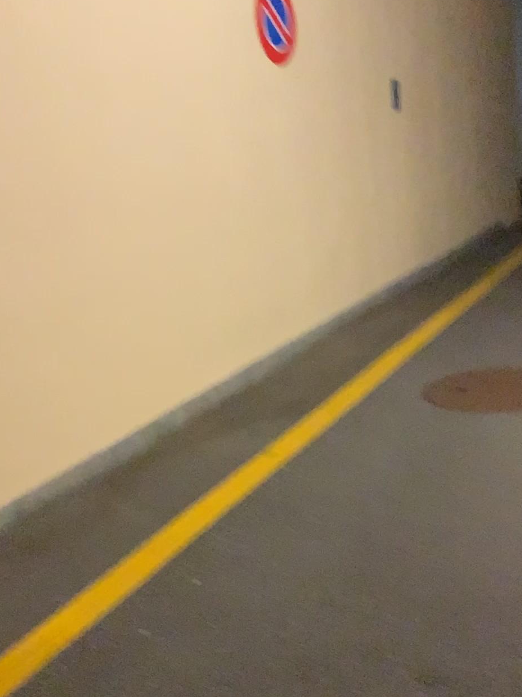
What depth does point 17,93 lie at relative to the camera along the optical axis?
145 inches

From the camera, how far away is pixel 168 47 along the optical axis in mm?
4591

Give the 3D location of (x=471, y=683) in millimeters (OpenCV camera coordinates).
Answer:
(546, 865, 2279)

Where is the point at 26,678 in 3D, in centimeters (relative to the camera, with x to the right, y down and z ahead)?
(-67, 95, 252)

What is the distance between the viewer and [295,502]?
3.57 meters

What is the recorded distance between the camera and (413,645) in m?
2.48

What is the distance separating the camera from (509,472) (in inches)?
142

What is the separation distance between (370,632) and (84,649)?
33.7 inches

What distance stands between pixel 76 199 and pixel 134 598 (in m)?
1.88

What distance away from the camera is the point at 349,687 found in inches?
91.4

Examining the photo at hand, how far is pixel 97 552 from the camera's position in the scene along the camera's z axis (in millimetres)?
3322

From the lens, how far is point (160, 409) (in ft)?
15.0

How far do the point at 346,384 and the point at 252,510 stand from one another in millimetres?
1598

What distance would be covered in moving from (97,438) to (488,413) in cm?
188

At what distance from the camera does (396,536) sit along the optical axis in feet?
10.4

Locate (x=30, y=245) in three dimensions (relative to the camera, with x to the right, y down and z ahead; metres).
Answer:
(-0.96, -0.43, 3.74)
